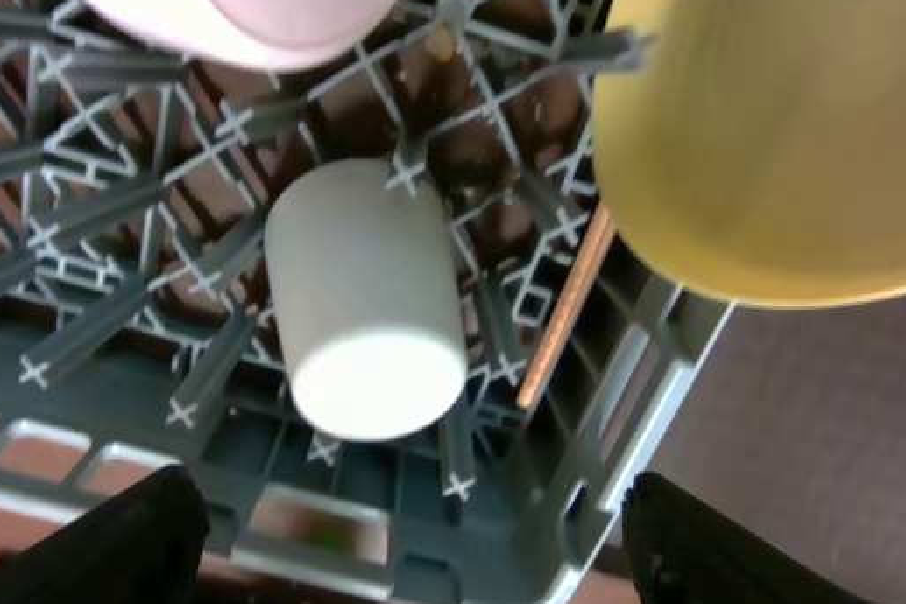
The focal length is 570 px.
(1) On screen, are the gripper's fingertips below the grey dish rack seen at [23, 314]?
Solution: Yes
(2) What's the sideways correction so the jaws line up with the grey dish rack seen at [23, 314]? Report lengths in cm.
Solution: Left: 19.8 cm
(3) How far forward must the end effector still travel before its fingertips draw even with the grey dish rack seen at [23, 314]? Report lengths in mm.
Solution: 184 mm
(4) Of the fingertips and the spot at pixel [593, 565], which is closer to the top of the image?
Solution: The fingertips
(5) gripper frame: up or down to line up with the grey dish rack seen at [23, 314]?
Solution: Down
